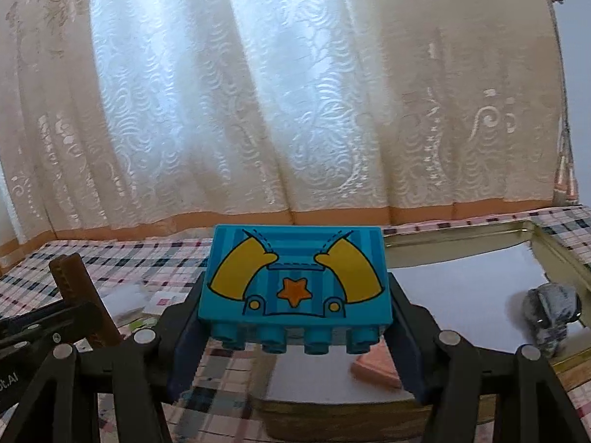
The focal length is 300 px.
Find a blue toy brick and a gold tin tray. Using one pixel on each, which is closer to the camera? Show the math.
Blue toy brick: at (311, 286), depth ≈ 9.4 cm
Gold tin tray: at (290, 421), depth ≈ 14.2 cm
Comparison: 9.4 < 14.2
Closer to the camera: blue toy brick
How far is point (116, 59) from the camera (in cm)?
38.3
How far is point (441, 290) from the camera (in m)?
0.27
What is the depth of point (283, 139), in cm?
41.8
